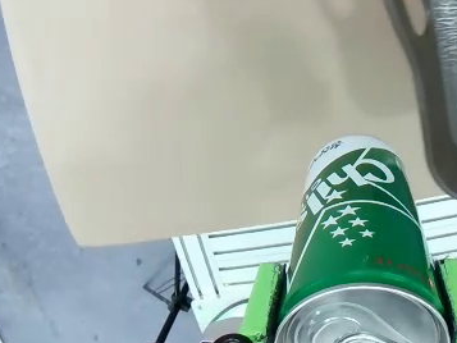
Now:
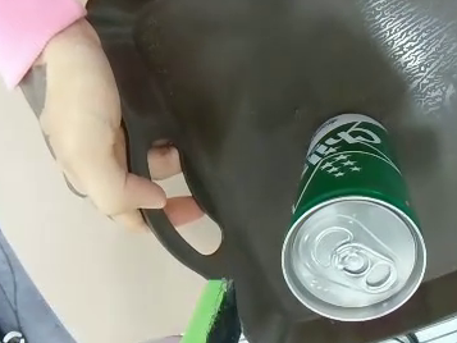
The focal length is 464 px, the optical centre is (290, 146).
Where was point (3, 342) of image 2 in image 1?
out of view
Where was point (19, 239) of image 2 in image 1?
[40, 84]
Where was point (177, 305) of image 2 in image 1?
[230, 192]
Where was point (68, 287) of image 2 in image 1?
[88, 154]
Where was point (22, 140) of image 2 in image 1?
out of view
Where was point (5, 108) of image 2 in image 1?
out of view
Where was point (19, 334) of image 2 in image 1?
out of view
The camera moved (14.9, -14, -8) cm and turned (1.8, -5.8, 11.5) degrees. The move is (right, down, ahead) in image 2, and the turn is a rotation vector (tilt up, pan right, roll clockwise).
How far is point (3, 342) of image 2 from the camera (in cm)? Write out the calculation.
Match in image 1: out of view, so can't triangulate
Estimated depth: about 181.2 cm
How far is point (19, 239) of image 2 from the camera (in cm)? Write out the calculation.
Match in image 1: (40, 84)
Lens distortion: too large to triangulate
Estimated depth: about 59.2 cm
